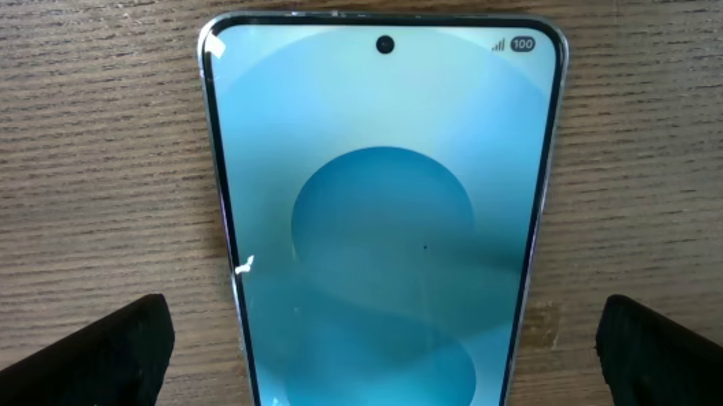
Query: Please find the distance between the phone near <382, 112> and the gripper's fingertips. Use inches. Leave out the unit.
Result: 1.7
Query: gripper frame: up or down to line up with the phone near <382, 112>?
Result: up
